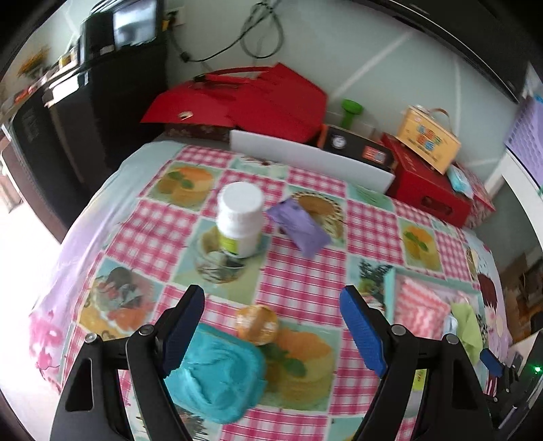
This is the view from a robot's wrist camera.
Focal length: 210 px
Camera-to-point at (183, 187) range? 35.7 centimetres
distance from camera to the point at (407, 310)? 25.1 centimetres
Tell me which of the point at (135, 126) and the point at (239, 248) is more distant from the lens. the point at (135, 126)
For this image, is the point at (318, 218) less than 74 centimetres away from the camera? yes
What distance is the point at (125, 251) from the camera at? 26.4 centimetres
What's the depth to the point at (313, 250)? 30.8 centimetres
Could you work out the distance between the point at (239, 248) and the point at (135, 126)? 58.6 centimetres
